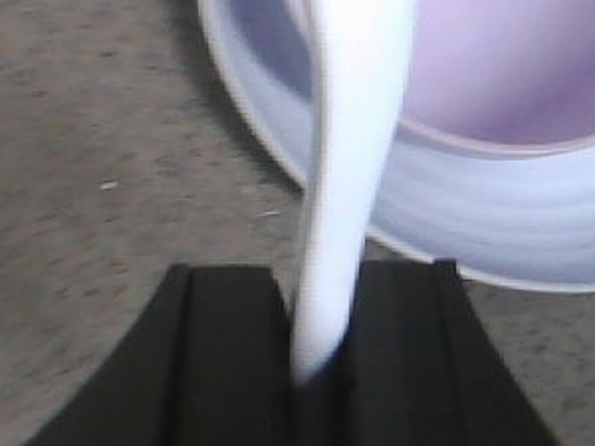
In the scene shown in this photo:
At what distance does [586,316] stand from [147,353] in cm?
25.7

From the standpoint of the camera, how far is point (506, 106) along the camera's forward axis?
315mm

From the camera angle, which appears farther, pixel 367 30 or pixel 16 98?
pixel 16 98

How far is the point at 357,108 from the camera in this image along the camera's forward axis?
96mm

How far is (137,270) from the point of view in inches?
12.52

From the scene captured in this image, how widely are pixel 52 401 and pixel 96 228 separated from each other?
5.3cm

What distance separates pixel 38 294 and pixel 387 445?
244mm

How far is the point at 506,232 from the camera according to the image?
31.0 cm

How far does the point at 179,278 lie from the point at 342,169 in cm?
2.4

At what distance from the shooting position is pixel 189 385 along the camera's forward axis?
9.5cm

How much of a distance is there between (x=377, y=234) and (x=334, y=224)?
0.197 metres

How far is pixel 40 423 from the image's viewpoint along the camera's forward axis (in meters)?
0.305

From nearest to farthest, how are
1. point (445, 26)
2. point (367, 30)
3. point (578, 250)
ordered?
point (367, 30) < point (578, 250) < point (445, 26)

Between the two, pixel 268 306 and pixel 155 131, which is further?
pixel 155 131

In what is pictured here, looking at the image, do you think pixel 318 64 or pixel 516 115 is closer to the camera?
pixel 318 64

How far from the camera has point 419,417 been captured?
90 mm

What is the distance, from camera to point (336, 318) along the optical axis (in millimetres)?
102

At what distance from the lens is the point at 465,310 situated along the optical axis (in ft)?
0.340

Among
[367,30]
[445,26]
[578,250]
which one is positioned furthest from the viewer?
[445,26]

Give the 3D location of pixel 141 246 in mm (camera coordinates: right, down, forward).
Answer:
(-50, 7, 320)

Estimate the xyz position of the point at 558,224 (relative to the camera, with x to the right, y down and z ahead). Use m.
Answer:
(0.083, 0.001, 0.313)

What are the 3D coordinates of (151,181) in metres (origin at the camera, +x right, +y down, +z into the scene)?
(-0.048, -0.014, 0.325)

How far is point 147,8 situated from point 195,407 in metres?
0.266
